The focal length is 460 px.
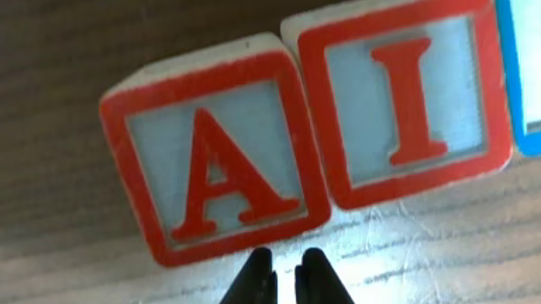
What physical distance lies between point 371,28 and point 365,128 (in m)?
0.015

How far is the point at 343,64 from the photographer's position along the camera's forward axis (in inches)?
2.61

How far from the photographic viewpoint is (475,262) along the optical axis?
114 mm

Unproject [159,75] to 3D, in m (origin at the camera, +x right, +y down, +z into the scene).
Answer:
(-0.016, -0.011, 0.067)

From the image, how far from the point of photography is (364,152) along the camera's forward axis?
0.232 ft

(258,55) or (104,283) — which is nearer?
(258,55)

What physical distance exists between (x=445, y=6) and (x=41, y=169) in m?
0.086

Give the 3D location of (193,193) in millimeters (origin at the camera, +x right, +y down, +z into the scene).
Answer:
(-12, 6, 71)

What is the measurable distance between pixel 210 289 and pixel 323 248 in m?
0.028

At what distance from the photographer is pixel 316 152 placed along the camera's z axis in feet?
0.230

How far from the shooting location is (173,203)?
0.072 meters

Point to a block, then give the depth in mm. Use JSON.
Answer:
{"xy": [212, 161], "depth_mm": 70}

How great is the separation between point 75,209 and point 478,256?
96 millimetres

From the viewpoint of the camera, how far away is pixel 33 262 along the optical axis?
0.106 m

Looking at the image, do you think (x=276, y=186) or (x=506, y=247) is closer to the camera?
(x=276, y=186)

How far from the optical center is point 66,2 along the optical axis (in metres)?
0.089

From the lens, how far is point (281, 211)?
0.073 metres
